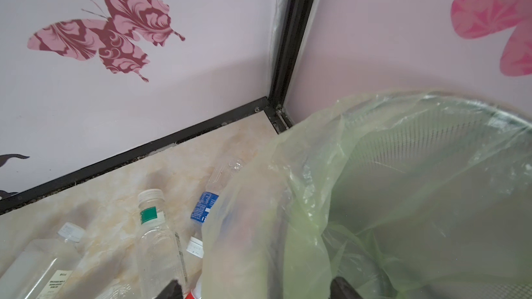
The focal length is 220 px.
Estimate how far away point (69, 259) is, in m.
0.319
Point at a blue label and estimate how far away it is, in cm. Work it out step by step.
Pixel: (200, 208)
Edges: (196, 220), (211, 193)
Size in pixels = sqrt((211 - 196)^2 + (220 - 193)^2) = 31 px
Real size: about 4.6 cm
Distance from the camera = focal length * real size / size in pixels = 220 * 4.6 / 31 = 32.6 cm
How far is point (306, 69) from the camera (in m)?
0.430
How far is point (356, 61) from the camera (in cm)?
31.8
